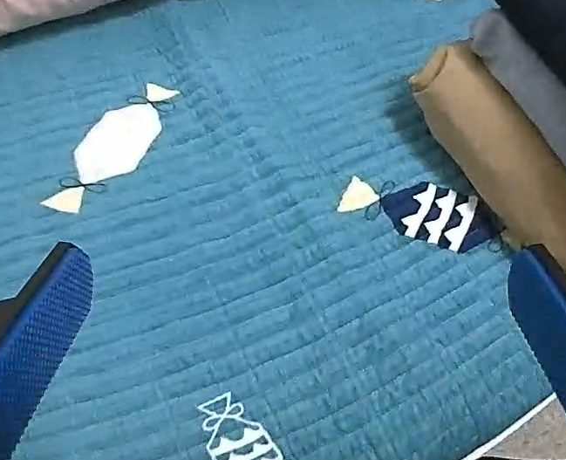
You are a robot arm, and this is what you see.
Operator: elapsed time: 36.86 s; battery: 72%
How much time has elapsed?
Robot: 36.86 s
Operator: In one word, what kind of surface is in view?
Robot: Quilt
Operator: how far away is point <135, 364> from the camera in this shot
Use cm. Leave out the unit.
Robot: 34.8
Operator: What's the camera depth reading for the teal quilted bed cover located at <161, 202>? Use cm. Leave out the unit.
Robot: 42.3
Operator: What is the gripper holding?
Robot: The gripper isn't holding anything.
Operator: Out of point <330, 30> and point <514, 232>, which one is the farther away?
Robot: point <330, 30>
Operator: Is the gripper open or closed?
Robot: It is open.
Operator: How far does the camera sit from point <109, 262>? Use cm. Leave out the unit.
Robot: 38.9
